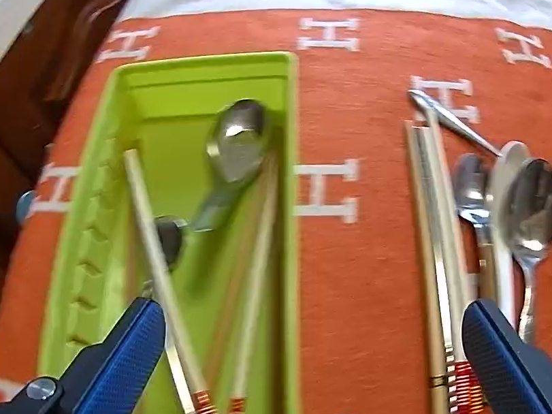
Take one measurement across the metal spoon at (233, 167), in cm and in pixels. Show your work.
Physical size ≈ 2.9 cm
Endpoints: (211, 163), (257, 172)
Size in the image = √((257 − 211)² + (172 − 163)²) = 47 px
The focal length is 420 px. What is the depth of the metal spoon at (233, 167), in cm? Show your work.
Depth = focal length × physical size ÷ size in the image = 420 × 2.9 ÷ 47 = 25.9 cm
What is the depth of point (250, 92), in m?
0.263
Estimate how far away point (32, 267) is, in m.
0.221
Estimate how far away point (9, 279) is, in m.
0.217
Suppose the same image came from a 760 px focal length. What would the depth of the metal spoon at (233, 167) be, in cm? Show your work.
Depth = focal length × physical size ÷ size in the image = 760 × 2.9 ÷ 47 = 46.9 cm
